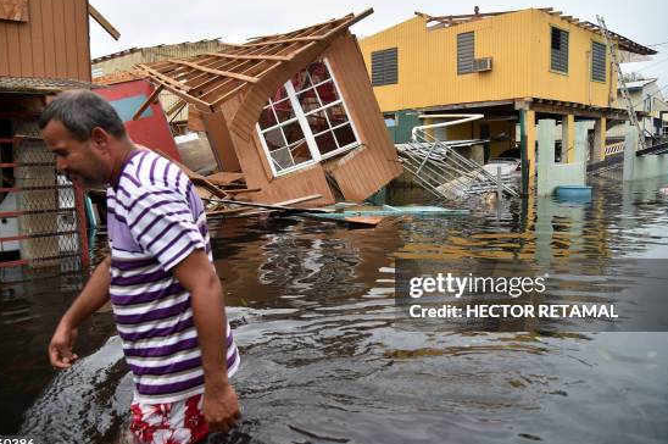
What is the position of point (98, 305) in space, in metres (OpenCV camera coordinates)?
(-1.12, 0.40, 2.68)

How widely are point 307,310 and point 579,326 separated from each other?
9.49ft

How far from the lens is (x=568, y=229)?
12.8 meters

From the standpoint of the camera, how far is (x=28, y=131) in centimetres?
895

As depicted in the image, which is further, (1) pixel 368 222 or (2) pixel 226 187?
(2) pixel 226 187

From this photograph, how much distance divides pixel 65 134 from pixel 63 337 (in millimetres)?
1048

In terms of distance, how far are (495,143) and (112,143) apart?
32.4 metres

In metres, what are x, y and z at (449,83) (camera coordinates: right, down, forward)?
(5.59, -6.73, 27.32)

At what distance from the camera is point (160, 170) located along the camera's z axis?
2.14 metres

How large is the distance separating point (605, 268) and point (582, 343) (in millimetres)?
3692

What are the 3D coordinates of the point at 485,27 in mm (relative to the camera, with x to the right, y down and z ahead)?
(6972, -8939, 25810)

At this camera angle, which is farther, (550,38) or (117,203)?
(550,38)

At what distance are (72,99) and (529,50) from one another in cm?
2553

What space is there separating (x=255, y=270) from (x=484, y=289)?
3.51 meters

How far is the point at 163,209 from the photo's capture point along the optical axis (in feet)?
6.70

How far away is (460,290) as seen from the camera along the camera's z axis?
730cm

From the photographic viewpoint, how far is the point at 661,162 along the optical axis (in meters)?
31.8

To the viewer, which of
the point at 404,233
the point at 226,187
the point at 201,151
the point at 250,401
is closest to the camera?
the point at 250,401

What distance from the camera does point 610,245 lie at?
10542mm

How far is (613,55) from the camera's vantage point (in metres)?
31.5

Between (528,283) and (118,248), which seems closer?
(118,248)

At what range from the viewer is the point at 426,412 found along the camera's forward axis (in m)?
3.87

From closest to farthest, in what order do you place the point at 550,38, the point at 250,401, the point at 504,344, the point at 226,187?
the point at 250,401 < the point at 504,344 < the point at 226,187 < the point at 550,38
